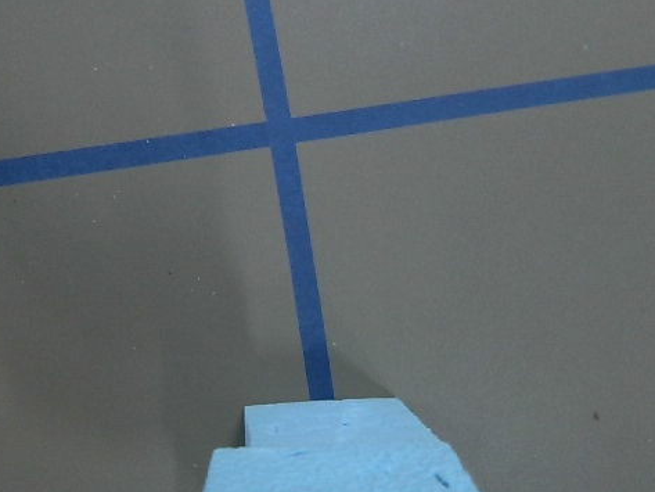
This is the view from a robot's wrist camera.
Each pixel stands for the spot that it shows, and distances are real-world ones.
The spot at <22, 272> from the spot at <255, 405>, distance? Tell me briefly.
Answer: roughly 0.102 m
Say how much deeper the spot at <576, 467> sits than the spot at <22, 272>. Tell me briefly.
Answer: Something like 0.035 m.
Any idea how far the spot at <576, 467> is from the spot at <290, 383>? Tell me briefly.
Answer: Close to 0.124 m.
From where this photo was taken, how far away is the spot at <486, 288>? Tell me briefly.
Answer: Approximately 0.263 m.
What's the camera's distance to the spot at <567, 413>? Tell me briefly.
Answer: Maybe 0.269 m.
